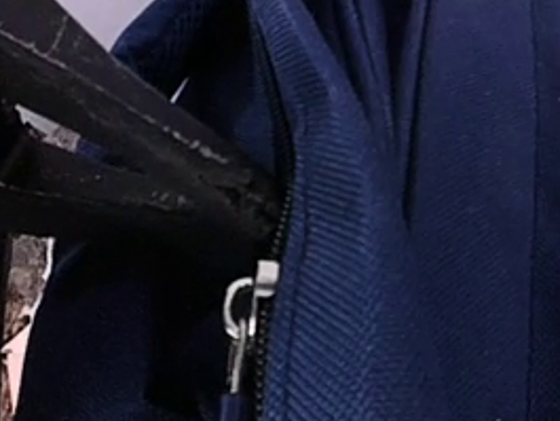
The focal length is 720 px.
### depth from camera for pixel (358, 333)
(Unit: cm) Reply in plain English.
Looks like 7.7 centimetres.

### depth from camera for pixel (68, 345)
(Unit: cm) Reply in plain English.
Looks like 11.9 centimetres.

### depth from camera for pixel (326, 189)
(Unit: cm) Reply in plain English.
Looks like 9.2 centimetres.

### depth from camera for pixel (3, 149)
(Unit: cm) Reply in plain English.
Looks like 13.0 centimetres.

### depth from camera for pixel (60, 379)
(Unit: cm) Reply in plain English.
Looks like 11.6 centimetres.

